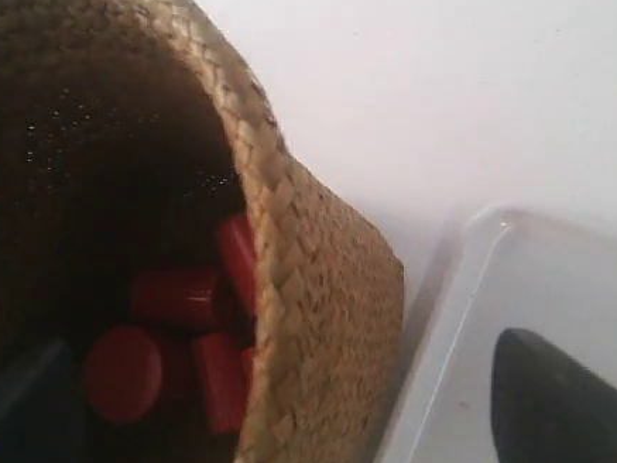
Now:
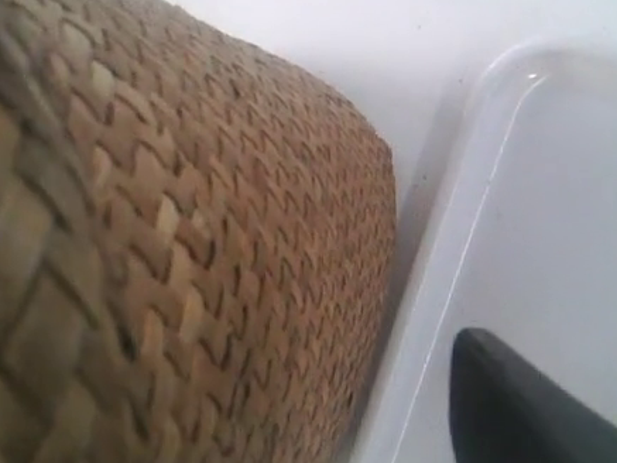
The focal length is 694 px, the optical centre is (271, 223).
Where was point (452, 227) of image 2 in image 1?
[445, 325]
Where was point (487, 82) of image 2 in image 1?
[473, 227]
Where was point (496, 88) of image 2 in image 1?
[478, 231]
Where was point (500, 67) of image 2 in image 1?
[482, 217]
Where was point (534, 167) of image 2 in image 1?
[503, 286]
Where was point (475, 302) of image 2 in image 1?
[459, 380]
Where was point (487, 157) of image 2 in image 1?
[471, 277]
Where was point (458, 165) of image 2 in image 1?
[451, 281]
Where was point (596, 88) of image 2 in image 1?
[545, 237]
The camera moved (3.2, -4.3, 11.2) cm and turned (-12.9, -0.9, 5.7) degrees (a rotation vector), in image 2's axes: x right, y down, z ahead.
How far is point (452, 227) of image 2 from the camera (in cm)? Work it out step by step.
Same point in image 1: (445, 325)
Lens distortion: small
With the camera's turn undone = (445, 325) rotated by (12.9, 0.9, -5.7) degrees = (457, 150)
Parallax in y = 150 - 227 = -77 px
Pixels from centre = 150 - 223 = -73 px
Depth = (focal length * move down - pixels from centre * move ahead) / parallax = (694 * (-4.3) - (-73) * 11.2) / (-77) = (-2984.2 - (-817.6)) / (-77) = -2166.6 / (-77) = 28.1 cm
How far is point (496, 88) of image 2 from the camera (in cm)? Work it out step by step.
Same point in image 1: (478, 231)
Lens distortion: small
With the camera's turn undone = (478, 231) rotated by (12.9, 0.9, -5.7) degrees = (487, 50)
Parallax in y = 50 - 88 = -38 px
Pixels from centre = 50 - 223 = -173 px
Depth = (focal length * move down - pixels from centre * move ahead) / parallax = (694 * (-4.3) - (-173) * 11.2) / (-38) = (-2984.2 - (-1937.6)) / (-38) = -1046.6 / (-38) = 27.5 cm
